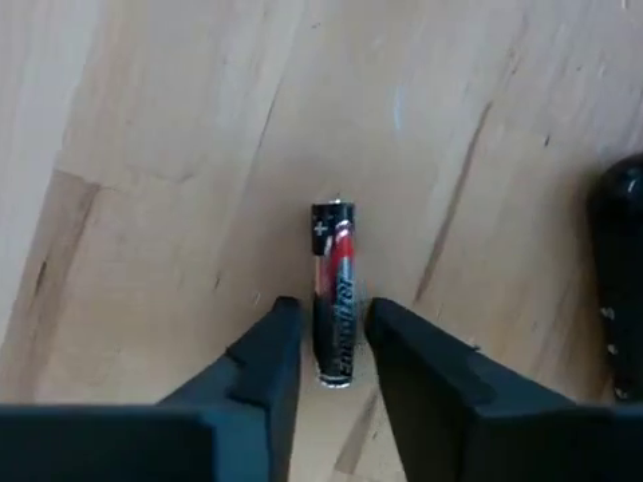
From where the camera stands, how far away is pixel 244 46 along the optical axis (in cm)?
9.7

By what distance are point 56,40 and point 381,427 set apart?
0.116 meters

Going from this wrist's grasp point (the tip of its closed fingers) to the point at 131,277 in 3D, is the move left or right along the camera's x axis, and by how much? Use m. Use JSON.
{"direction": "left", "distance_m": 0.048}

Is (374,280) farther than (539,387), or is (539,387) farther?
(374,280)

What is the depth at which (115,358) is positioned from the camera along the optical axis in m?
0.097

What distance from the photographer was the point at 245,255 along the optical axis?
10.0 centimetres

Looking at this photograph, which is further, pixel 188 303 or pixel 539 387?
pixel 188 303

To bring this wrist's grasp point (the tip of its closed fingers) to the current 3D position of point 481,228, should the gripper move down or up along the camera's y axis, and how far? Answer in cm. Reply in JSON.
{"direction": "up", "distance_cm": 2.3}

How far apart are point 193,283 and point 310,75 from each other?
0.055 meters

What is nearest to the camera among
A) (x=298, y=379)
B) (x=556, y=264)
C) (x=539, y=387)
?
(x=539, y=387)

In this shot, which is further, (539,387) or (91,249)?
(91,249)

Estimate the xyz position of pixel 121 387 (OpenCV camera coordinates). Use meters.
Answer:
(-0.047, 0.034, 0.098)

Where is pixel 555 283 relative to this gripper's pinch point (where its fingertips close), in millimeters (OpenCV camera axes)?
(53, -9, 0)

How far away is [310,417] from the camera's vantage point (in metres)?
0.104

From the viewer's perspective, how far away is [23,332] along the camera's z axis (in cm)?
9.4

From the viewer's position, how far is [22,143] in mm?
92

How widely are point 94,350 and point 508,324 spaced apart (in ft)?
0.326

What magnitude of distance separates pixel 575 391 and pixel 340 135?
0.288 ft

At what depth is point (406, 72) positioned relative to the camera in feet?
0.336

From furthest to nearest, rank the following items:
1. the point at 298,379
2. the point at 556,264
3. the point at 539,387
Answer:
1. the point at 556,264
2. the point at 298,379
3. the point at 539,387

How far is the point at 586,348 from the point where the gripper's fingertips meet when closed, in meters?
0.063

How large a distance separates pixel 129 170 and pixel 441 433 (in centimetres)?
8.2

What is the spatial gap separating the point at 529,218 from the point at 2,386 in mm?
130

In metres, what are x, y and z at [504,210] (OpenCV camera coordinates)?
(0.044, -0.007, 0.107)

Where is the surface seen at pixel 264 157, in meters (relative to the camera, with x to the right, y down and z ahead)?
(-0.013, -0.019, 0.099)

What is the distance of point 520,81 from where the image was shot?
0.348ft

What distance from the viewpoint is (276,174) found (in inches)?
3.92
